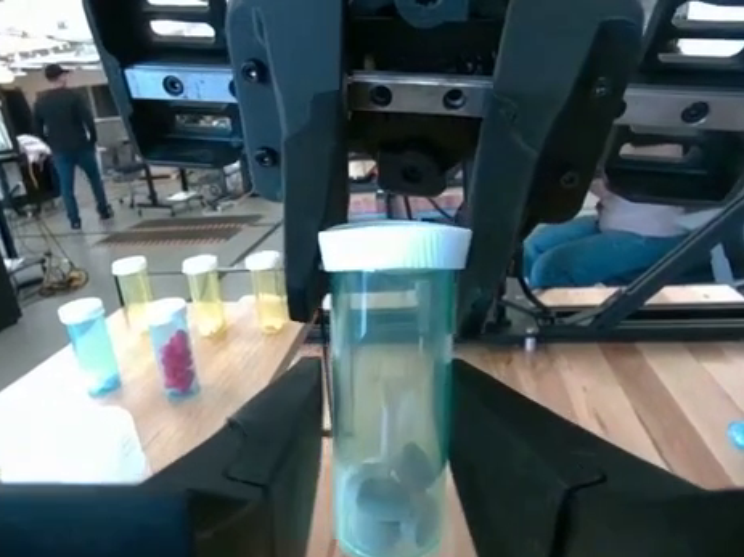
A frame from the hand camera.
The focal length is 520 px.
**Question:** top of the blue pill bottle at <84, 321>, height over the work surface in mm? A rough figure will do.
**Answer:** 211

